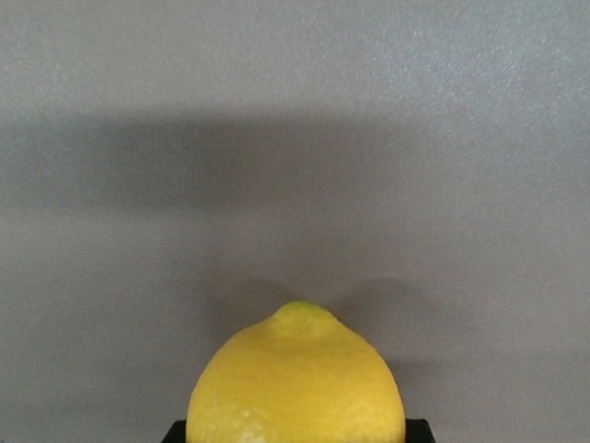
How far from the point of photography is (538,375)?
0.571 feet

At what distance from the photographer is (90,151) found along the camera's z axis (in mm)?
176

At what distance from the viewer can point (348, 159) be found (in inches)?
6.54

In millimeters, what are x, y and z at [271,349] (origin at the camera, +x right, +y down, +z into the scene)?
(-6, 34, 136)

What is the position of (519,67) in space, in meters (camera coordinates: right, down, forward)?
(0.069, -0.047, 0.154)

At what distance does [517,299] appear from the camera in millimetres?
169

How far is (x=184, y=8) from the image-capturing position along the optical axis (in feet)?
0.533

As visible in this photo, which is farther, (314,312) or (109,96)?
(109,96)

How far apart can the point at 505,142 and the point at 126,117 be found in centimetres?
12.2

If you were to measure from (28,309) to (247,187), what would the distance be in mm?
95

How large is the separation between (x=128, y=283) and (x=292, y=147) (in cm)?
7.6

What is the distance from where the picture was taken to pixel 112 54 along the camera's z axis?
0.168 metres

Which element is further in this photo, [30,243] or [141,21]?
[30,243]

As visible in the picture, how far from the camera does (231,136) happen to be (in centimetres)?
16.9

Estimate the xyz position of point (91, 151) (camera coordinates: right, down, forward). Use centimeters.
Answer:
(-6.7, -2.3, 17.6)

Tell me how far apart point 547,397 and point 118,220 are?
16.6cm

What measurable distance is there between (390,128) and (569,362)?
0.105m

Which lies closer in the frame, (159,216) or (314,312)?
(314,312)

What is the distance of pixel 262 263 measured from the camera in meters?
0.177

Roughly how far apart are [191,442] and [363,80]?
11.7cm

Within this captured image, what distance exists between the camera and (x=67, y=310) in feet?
0.622
